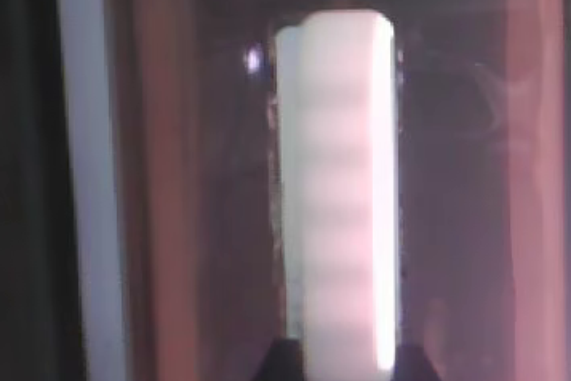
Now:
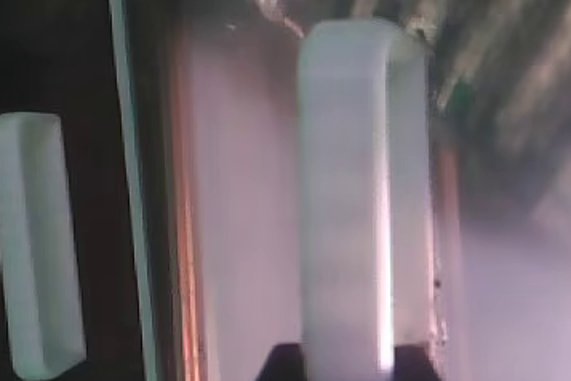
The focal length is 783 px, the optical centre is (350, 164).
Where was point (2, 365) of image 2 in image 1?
out of view
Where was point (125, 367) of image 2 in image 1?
out of view
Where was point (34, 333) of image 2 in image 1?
out of view
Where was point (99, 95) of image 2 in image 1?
out of view
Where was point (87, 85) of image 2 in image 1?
out of view
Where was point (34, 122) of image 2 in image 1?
out of view
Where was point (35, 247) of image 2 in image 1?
out of view
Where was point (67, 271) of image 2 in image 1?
out of view
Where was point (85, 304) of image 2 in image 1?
out of view
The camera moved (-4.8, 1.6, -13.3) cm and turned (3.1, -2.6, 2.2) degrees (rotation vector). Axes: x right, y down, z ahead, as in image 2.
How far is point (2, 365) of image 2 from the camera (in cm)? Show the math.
Match in image 1: out of view, so can't triangulate
Estimated depth ≈ 34.1 cm
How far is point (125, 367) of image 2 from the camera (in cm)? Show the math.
Match in image 1: out of view, so can't triangulate
Estimated depth ≈ 32.4 cm
